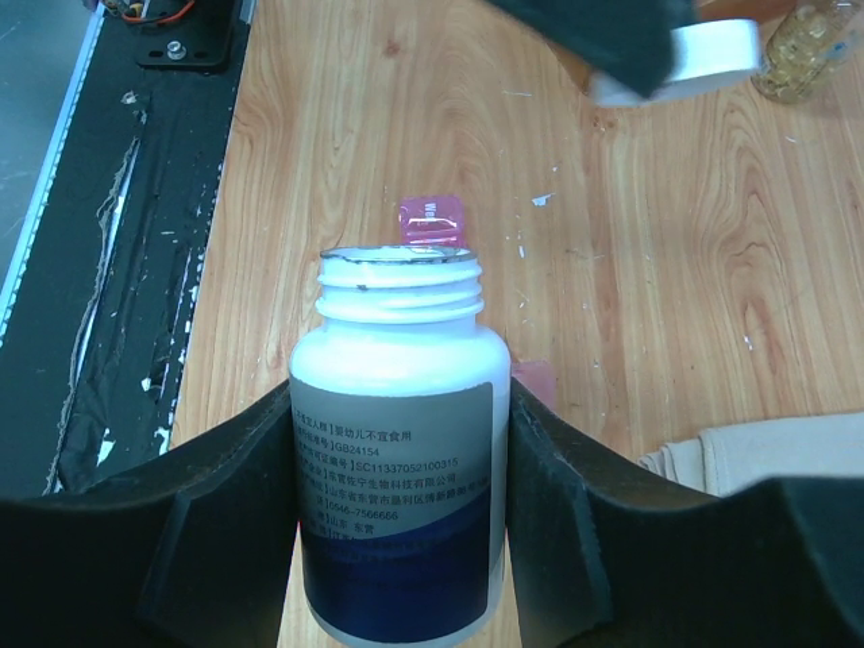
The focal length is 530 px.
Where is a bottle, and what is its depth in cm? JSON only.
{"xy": [400, 384], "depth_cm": 9.7}
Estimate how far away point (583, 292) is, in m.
0.339
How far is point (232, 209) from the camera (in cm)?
36.1
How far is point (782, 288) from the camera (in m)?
0.338
